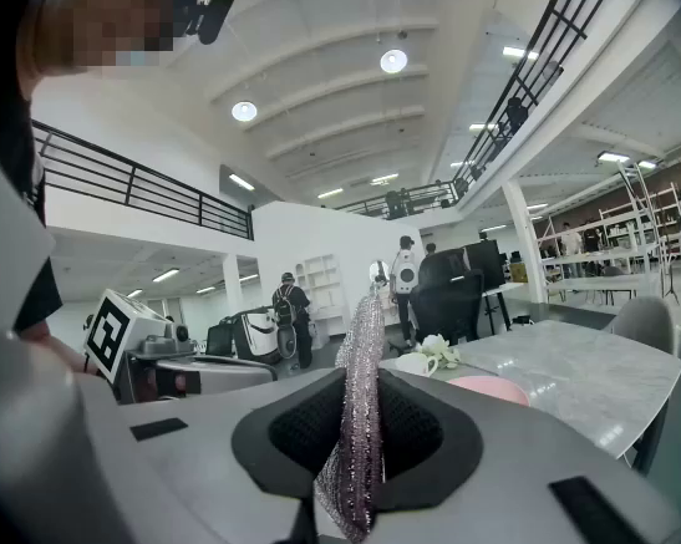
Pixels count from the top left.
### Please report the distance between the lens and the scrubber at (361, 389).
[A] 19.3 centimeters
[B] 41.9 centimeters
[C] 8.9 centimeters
[C]

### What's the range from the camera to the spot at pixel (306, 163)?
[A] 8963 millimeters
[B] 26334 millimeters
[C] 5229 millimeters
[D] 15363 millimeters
[C]

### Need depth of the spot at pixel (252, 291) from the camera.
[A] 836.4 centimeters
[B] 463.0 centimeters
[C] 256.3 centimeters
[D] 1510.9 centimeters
[B]

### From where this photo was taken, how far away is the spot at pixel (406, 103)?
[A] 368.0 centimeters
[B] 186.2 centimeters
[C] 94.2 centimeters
[A]

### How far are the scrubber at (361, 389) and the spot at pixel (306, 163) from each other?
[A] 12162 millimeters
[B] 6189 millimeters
[B]

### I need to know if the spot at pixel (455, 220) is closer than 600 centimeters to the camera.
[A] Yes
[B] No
[A]

